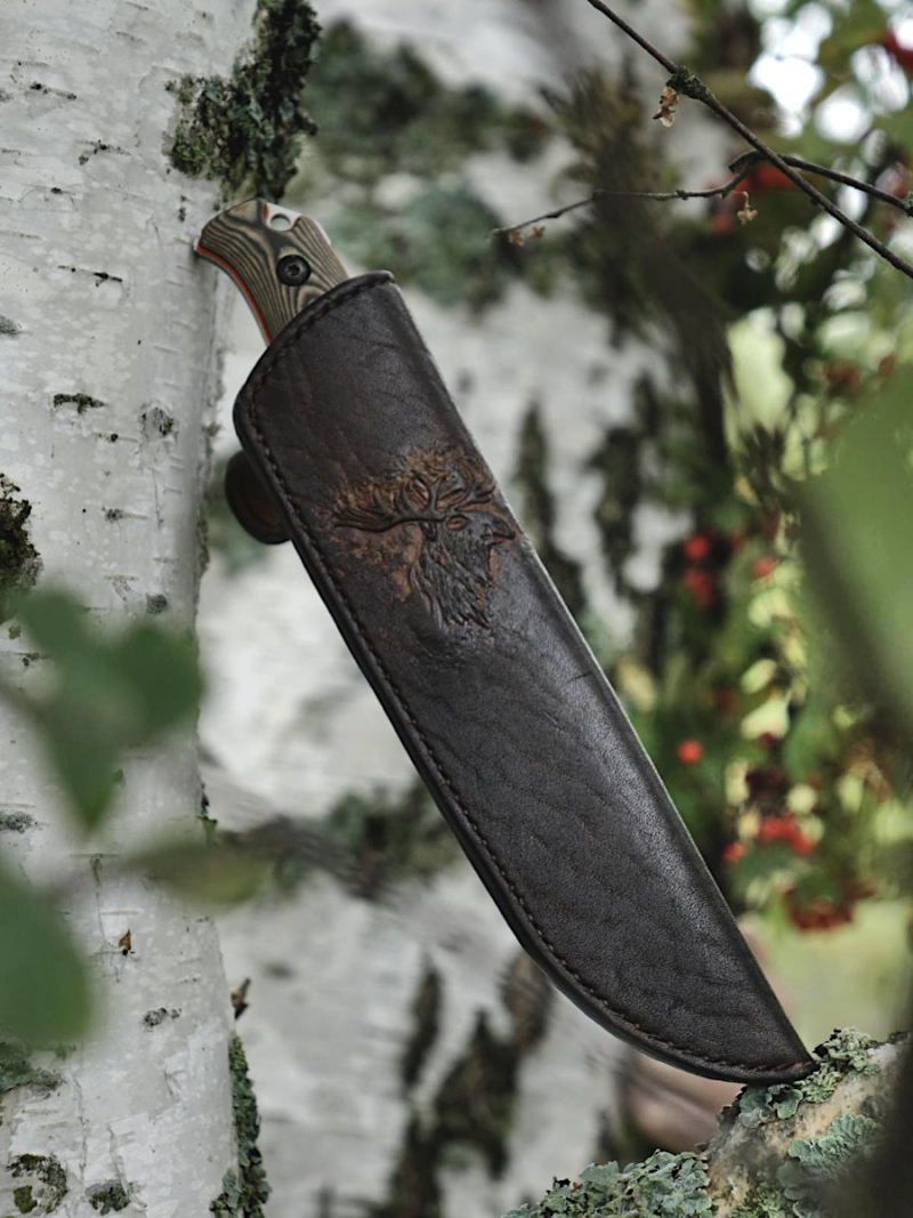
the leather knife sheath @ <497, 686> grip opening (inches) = 2.1
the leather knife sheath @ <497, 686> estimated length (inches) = 8.9
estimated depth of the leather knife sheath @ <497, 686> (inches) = 18.1
